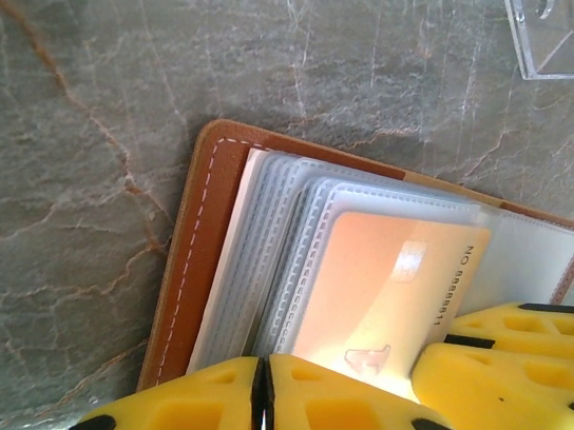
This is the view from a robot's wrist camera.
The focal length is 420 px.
left or right for the tan card at (377, 293)
A) right B) left
=> A) right
Left or right: which way must the jaws travel to line up with the card holder at (192, 251)?
A) left B) right
=> A) left
Do the fingers need to come up or go down in the wrist cam's view to aim at the tan card at (377, 293)?
A) up B) down
=> A) up
What's the approach distance from the fingertips to the tan card at (377, 293) (millimetres)?
=> 11 millimeters
Please report the up or down distance, in the wrist camera image, between the gripper's pointing line and the card holder at (192, 251).
A) up: 31 millimeters B) down: 31 millimeters
=> A) up: 31 millimeters
